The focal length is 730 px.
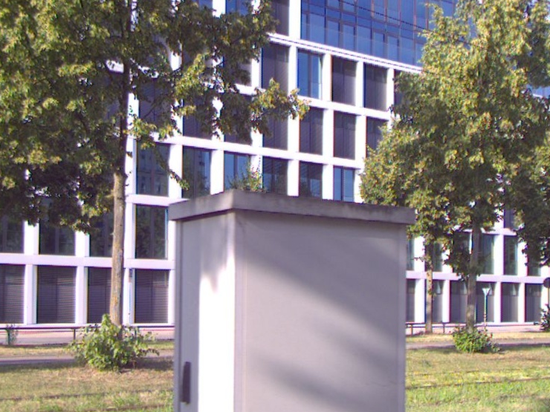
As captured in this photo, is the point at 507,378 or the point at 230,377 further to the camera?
the point at 507,378

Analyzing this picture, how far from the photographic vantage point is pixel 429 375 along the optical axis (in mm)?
12908

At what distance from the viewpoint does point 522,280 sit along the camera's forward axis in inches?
2285

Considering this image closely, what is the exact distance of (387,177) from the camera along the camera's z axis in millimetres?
32768

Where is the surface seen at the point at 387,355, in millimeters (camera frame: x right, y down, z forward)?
(493, 636, 3215)

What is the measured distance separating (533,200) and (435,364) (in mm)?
25792

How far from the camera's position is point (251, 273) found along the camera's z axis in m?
2.83

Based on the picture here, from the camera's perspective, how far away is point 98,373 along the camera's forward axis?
12.6m

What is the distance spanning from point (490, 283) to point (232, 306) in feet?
183

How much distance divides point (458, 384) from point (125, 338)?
6251 mm

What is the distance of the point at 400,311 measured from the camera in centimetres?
327

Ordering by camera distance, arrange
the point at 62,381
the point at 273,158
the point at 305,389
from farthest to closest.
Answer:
1. the point at 273,158
2. the point at 62,381
3. the point at 305,389

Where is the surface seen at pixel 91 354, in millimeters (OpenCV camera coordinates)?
(-3490, 2697, 13461)

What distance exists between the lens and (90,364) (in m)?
13.4

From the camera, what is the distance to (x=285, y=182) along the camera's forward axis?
45861 millimetres

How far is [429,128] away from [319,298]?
60.2 ft

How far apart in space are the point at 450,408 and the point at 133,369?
628 centimetres

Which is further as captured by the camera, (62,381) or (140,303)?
(140,303)

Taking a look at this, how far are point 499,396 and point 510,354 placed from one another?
8.27 m

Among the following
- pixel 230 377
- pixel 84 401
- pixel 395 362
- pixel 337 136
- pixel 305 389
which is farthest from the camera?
pixel 337 136

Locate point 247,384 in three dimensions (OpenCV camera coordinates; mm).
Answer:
(-108, 659, 2767)

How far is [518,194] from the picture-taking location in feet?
128
